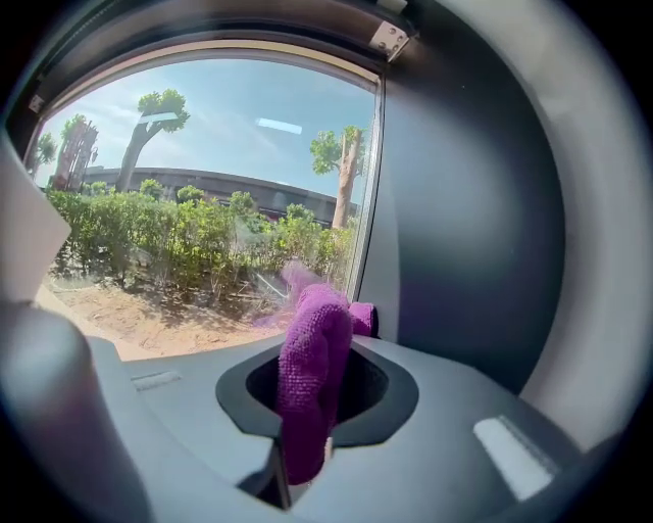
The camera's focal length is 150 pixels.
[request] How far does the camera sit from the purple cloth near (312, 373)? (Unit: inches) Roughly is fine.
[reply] about 2 inches
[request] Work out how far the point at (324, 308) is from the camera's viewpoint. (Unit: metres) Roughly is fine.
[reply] about 0.07 metres
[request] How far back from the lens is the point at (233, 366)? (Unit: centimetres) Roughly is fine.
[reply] about 5 centimetres
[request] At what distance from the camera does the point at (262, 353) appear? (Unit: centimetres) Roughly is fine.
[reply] about 7 centimetres
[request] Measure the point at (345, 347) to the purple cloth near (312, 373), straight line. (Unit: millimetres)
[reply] about 20 millimetres
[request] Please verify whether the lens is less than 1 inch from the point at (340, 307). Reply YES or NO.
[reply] NO
